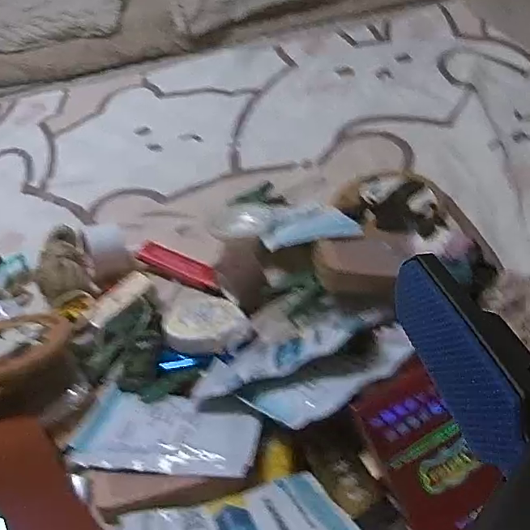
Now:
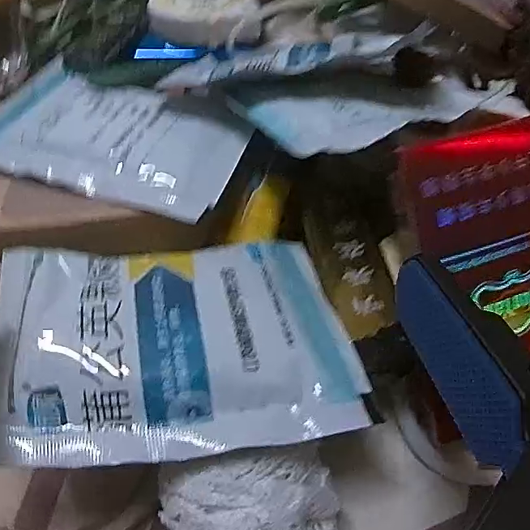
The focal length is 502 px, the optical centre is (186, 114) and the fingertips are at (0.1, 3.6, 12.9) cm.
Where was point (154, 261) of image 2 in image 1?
[222, 503]
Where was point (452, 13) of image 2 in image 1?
[383, 284]
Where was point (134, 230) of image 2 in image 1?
[205, 489]
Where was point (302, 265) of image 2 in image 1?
[312, 484]
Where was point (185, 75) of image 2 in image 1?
[207, 387]
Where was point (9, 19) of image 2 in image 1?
[65, 355]
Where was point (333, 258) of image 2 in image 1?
[330, 473]
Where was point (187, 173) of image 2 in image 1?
[227, 449]
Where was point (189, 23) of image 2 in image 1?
[197, 340]
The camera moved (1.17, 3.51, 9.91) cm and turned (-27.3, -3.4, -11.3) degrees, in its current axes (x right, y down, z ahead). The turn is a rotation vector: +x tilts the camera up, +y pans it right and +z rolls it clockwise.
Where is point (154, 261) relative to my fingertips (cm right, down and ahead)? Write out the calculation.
In image 1: (222, 503)
Lens distortion: too large to triangulate
Depth by eye ≈ 13.2 cm
Right of the camera = (x − centre x) × depth ÷ focal length = (154 − 186) × 13.2 ÷ 502 = -0.8 cm
Down from the camera = (y − centre y) × depth ÷ focal length = (261 − 114) × 13.2 ÷ 502 = 3.9 cm
From the fingertips = (right, down, depth) − fingertips = (-0.8, 3.9, 13.2) − (0.1, 3.6, 12.9) = (-0.9, 0.3, 0.3) cm
If I closed now, would that point be between the fingertips? yes
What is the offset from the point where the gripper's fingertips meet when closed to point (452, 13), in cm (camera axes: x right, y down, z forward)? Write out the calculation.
In image 1: (383, 284)
Lens distortion: too large to triangulate
Depth by eye ≈ 19.8 cm
Right of the camera ≈ 11.9 cm
Down from the camera ≈ -4.5 cm
From the fingertips = (right, down, depth) − fingertips = (11.9, -4.5, 19.8) − (0.1, 3.6, 12.9) = (11.8, -8.1, 6.9) cm
If I closed now, would that point be between the fingertips? no
